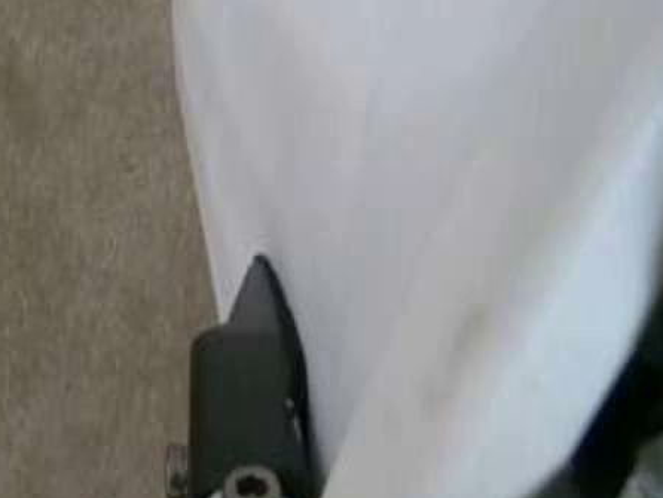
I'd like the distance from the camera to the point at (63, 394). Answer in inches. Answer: Approximately 15.7 in.
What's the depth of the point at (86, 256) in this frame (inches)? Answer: About 16.5 in from the camera.
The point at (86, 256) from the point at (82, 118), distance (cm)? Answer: That's roughly 6.4 cm.
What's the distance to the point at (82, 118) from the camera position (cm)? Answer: I'd estimate 42.8 cm.
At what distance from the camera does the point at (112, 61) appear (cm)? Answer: Estimated at 44.6 cm.
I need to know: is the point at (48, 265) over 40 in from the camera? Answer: No.
